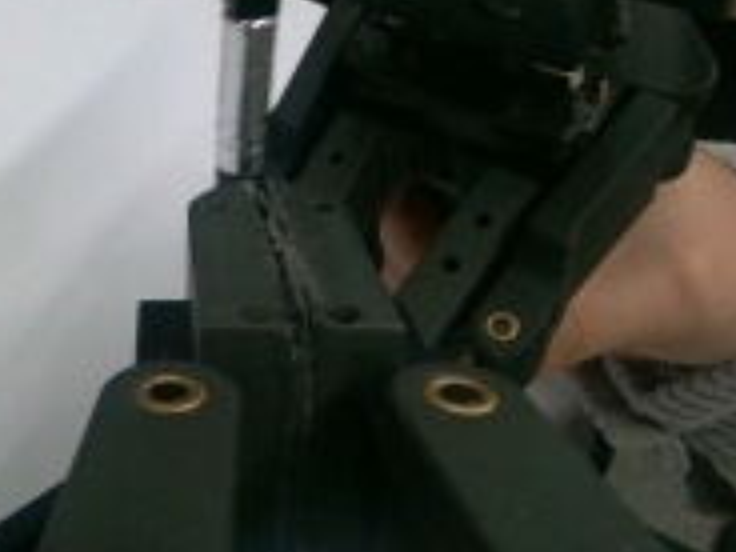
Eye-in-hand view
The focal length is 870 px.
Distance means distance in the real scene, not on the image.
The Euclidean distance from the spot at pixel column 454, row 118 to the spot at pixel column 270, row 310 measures 90 mm.
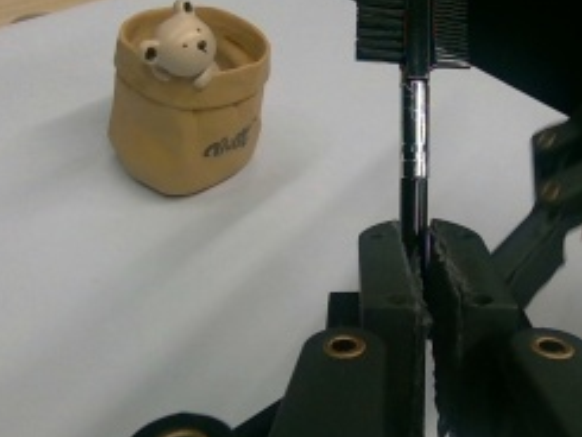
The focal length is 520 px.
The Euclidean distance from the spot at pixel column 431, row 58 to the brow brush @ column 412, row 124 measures 14 mm.
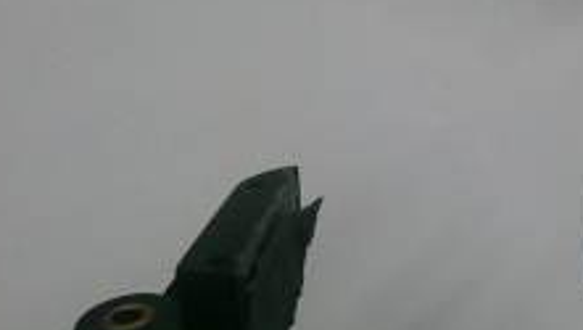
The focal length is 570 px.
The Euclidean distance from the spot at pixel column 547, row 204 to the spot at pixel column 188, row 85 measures 151 mm.
